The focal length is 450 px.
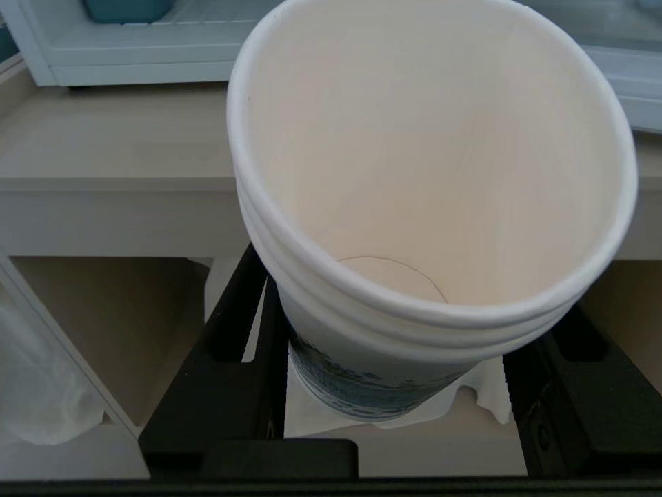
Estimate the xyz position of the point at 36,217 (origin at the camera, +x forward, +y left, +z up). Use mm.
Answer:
(427, 272, 28)

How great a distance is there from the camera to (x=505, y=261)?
11.8cm

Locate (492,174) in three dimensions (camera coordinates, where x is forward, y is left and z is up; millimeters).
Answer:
(119, -44, 20)

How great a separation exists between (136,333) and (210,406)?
72.7 cm

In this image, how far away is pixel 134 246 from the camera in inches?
17.43

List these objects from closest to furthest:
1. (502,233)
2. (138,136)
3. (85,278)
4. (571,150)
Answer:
(571,150) → (502,233) → (138,136) → (85,278)

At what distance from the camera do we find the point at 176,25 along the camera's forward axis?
0.50m

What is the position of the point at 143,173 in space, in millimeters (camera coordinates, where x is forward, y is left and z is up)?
(387, 159, 64)

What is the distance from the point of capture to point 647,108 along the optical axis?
351 millimetres

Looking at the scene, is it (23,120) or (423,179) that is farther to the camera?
(23,120)

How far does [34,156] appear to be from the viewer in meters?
0.42

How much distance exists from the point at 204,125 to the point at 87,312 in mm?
335

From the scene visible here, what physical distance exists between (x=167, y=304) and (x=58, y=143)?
0.46 metres

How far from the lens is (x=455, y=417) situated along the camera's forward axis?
0.72m

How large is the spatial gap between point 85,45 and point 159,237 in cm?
22.2

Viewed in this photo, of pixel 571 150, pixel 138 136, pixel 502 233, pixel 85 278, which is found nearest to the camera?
pixel 571 150

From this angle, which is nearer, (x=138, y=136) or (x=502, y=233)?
(x=502, y=233)

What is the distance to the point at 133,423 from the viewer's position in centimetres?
72.0

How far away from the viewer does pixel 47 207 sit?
0.41 meters

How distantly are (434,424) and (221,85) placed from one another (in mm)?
585

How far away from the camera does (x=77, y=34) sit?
1.619 feet

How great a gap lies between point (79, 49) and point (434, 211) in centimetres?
47.8

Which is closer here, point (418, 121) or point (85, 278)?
point (418, 121)
